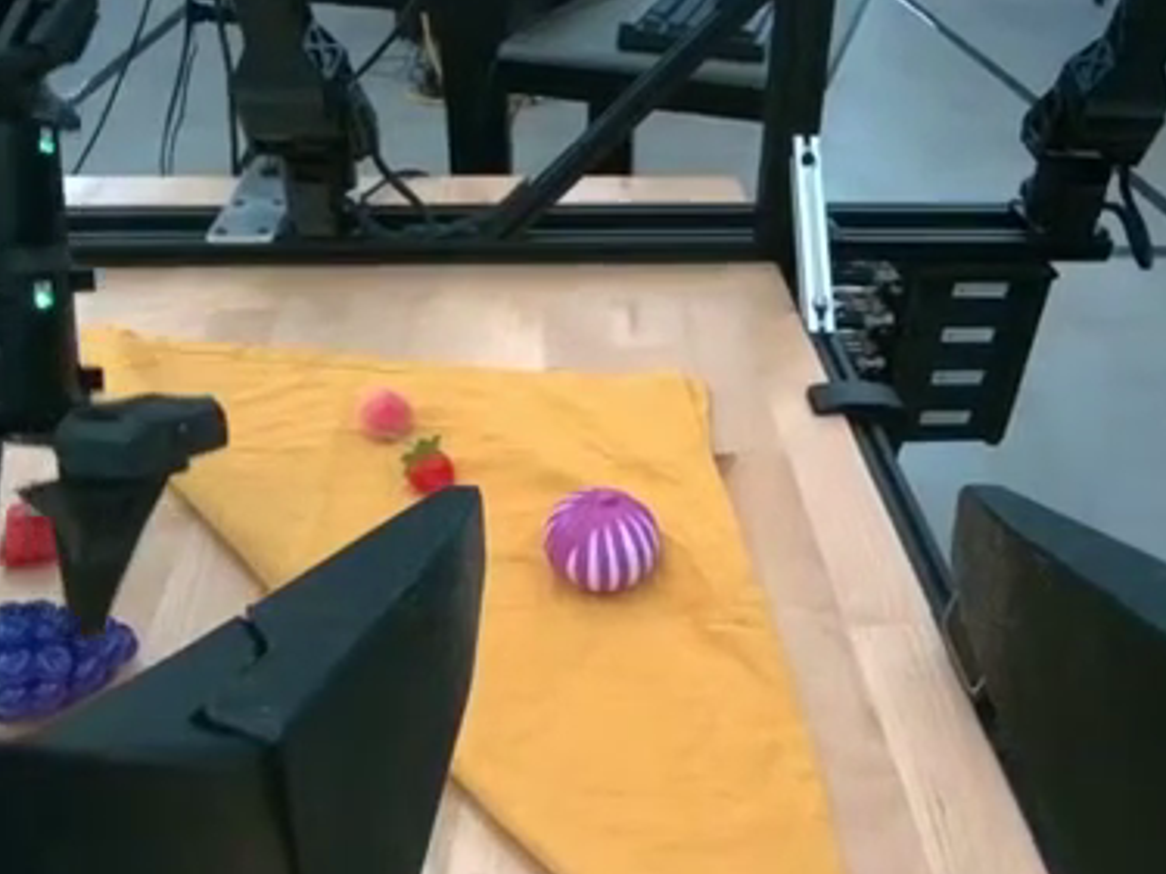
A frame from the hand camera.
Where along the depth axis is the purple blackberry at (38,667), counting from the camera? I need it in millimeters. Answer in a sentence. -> Seen from the camera, the purple blackberry at (38,667) lies at a depth of 400 millimeters.
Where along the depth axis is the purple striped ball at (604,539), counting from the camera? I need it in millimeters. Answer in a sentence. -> Seen from the camera, the purple striped ball at (604,539) lies at a depth of 474 millimeters.
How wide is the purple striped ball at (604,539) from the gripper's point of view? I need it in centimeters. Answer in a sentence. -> To fit around the purple striped ball at (604,539), the fingers should spread 5 centimeters.
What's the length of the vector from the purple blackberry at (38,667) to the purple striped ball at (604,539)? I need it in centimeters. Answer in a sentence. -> Measured point to point, the purple blackberry at (38,667) and the purple striped ball at (604,539) are 24 centimeters apart.
